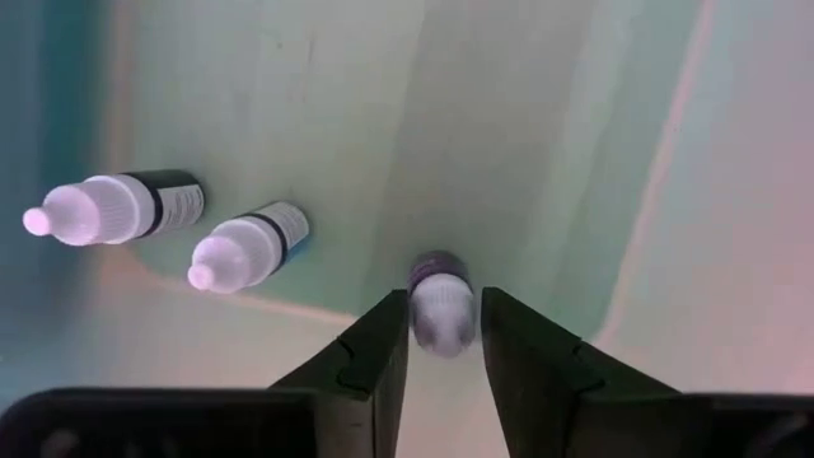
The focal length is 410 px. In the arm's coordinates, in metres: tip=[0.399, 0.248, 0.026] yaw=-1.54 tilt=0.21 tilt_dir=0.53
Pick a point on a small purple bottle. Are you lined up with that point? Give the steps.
Small purple bottle: at (441, 298)
Spot straight below the gripper: (448, 304)
Offset right in the image ~ -0.002 m
Offset up in the image ~ 0.005 m
Image right, in the arm's axes = (cos(yaw), sin(yaw)) = (cos(-1.54), sin(-1.54)) = (0.031, -1.000)
Image up, in the arm's axes = (-sin(yaw), cos(yaw)) = (1.000, 0.031)
Move = offset right * image right + offset up * image up = -0.002 * (0.031, -1.000) + 0.005 * (1.000, 0.031) = (0.005, 0.002) m
New position = tip + move = (0.399, 0.248) + (0.005, 0.002) = (0.404, 0.250) m
Distance to move = sqrt(0.005**2 + 0.002**2) = 0.005 m
Lined up (within 0.02 m)? 0.005 < 0.02, so yes
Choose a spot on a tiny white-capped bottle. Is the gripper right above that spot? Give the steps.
Tiny white-capped bottle: at (115, 209)
Spot straight below the gripper: (448, 304)
Offset right in the image ~ -0.081 m
Offset up in the image ~ 0.027 m
Image right, in the arm's axes = (cos(yaw), sin(yaw)) = (cos(-1.54), sin(-1.54)) = (0.031, -1.000)
Image up, in the arm's axes = (-sin(yaw), cos(yaw)) = (1.000, 0.031)
Move = offset right * image right + offset up * image up = -0.081 * (0.031, -1.000) + 0.027 * (1.000, 0.031) = (0.024, 0.082) m
New position = tip + move = (0.399, 0.248) + (0.024, 0.082) = (0.423, 0.330) m
Distance to move = sqrt(0.024**2 + 0.082**2) = 0.085 m
Lined up (within 0.02 m)? 0.085 >= 0.02, so no
